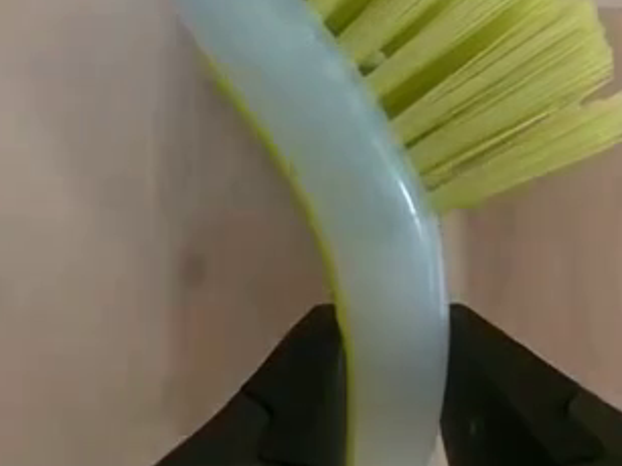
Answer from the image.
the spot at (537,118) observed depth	9.8 centimetres
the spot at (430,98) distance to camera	9.8 centimetres
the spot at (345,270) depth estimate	9.6 centimetres
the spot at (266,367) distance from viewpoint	8.2 centimetres
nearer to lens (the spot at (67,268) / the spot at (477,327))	the spot at (477,327)
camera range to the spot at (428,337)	9.6 centimetres
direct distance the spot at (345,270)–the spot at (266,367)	2.1 centimetres
